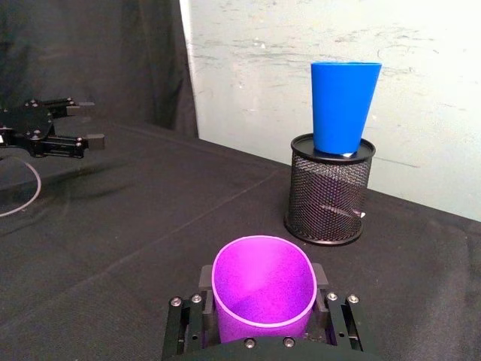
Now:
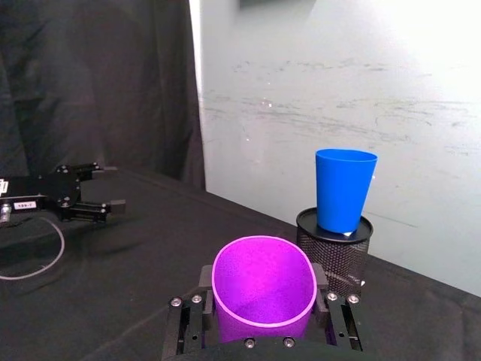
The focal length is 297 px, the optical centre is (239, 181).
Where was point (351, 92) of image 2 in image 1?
[350, 22]
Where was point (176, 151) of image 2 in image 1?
[166, 103]
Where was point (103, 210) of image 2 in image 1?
[79, 144]
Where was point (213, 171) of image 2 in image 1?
[206, 124]
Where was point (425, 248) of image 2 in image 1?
[426, 188]
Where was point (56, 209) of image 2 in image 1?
[27, 144]
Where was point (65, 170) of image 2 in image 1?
[35, 104]
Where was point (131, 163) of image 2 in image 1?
[119, 116]
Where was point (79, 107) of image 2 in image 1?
[55, 54]
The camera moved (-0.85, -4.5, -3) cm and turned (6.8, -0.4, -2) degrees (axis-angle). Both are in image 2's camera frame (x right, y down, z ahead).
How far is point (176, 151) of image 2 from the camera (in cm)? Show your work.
In image 1: (166, 103)
Lens distortion: small
Without the rotation = (166, 103) rotated by (-6.8, 0.4, 2) degrees = (172, 137)
Shift in y = 137 - 151 = -14 px
Pixels from centre = 137 - 181 = -44 px
Depth = (focal length * move down - pixels from centre * move ahead) / shift = (297 * (-4.5) - (-44) * (-3)) / (-14) = (-1336.5 - 132) / (-14) = -1468.5 / (-14) = 104.9 cm
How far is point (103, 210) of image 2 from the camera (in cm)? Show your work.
In image 1: (79, 144)
Lens distortion: small
Without the rotation = (79, 144) rotated by (-6.8, 0.4, 2) degrees = (84, 174)
Shift in y = 174 - 210 = -36 px
Pixels from centre = 174 - 181 = -7 px
Depth = (focal length * move down - pixels from centre * move ahead) / shift = (297 * (-4.5) - (-7) * (-3)) / (-36) = (-1336.5 - 21) / (-36) = -1357.5 / (-36) = 37.7 cm
